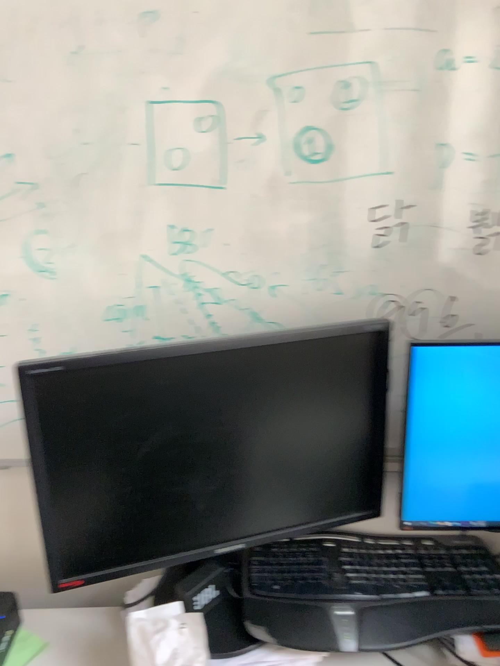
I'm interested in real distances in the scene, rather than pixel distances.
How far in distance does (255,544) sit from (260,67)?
784 millimetres

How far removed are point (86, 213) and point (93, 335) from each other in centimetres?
22

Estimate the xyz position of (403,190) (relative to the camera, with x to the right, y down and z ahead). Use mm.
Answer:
(257, -225, 917)

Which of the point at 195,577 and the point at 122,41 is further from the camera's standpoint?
the point at 195,577

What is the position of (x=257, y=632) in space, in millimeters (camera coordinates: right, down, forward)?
(14, 497, 896)

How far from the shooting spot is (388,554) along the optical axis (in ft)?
3.44

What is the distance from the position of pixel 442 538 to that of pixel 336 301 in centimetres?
54

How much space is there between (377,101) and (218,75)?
0.25 m

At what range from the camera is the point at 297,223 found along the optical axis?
94 cm

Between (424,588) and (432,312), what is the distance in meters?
0.49

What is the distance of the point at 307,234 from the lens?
3.10ft

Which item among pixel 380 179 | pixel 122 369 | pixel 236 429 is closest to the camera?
pixel 122 369

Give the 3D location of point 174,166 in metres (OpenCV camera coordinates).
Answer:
(-0.12, -0.26, 0.91)

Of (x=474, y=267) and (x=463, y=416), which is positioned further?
(x=474, y=267)

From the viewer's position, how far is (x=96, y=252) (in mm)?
959

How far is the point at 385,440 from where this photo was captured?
42.2 inches

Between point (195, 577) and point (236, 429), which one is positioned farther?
point (195, 577)

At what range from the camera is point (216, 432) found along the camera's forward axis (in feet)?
2.77

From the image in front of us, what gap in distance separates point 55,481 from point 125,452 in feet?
0.34

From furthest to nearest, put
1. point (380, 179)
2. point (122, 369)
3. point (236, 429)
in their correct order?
point (380, 179)
point (236, 429)
point (122, 369)

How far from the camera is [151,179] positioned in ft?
3.02

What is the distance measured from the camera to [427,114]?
882mm

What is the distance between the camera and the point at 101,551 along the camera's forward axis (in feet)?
2.73
